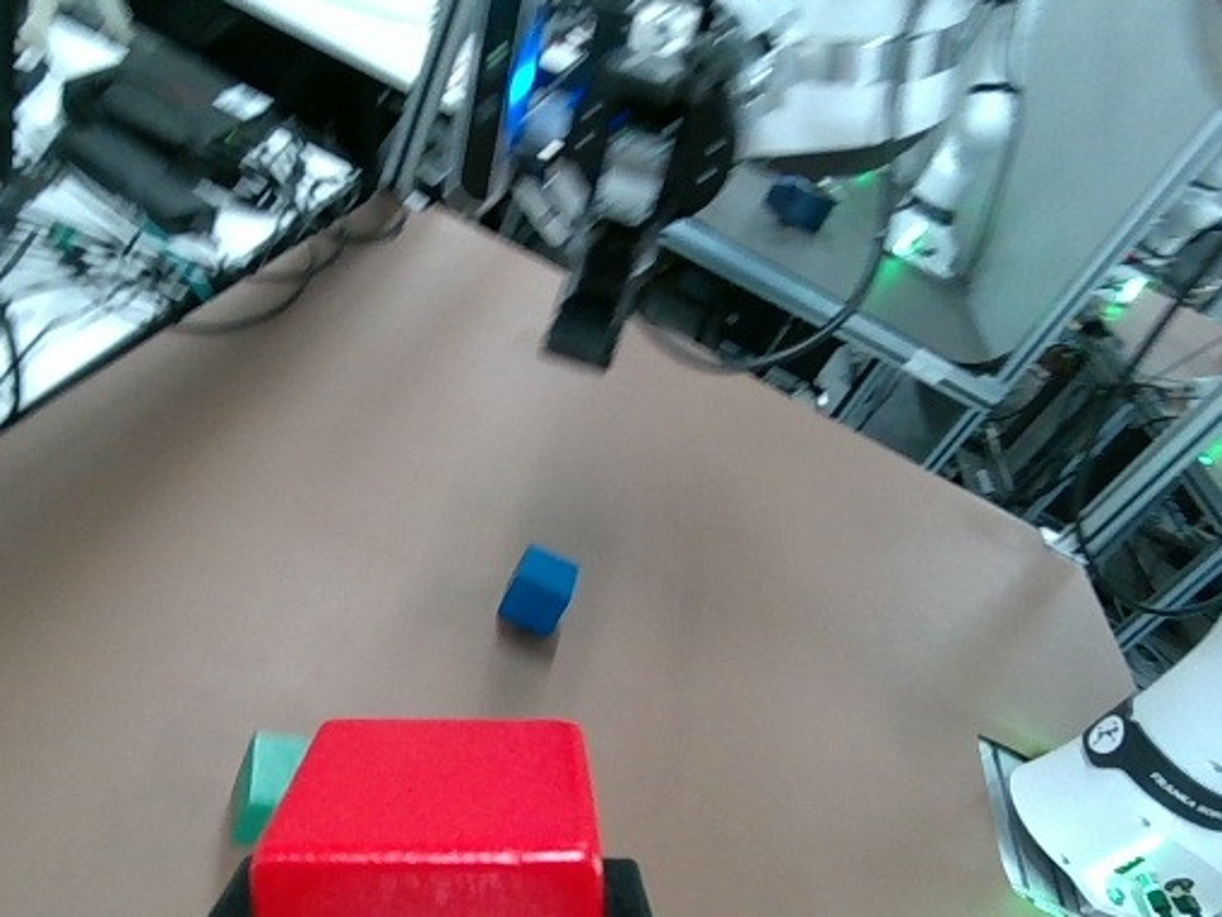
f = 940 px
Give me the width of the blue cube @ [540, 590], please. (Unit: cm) It's about 5.6 cm across.
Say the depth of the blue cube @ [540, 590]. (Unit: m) Estimated at 0.804 m.
